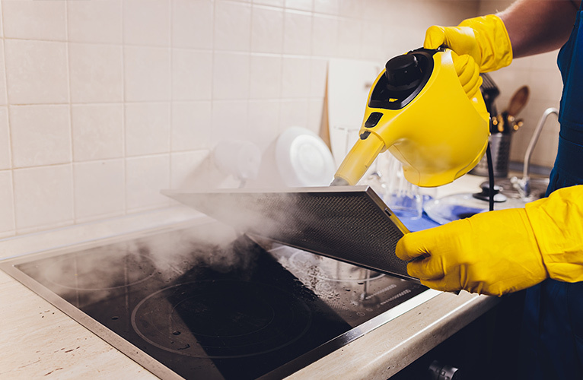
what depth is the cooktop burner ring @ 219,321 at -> about 95.2 centimetres
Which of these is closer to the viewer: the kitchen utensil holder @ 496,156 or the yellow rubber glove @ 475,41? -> the yellow rubber glove
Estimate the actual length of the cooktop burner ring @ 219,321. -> about 22.7 centimetres
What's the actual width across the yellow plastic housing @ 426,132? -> about 17.1 centimetres
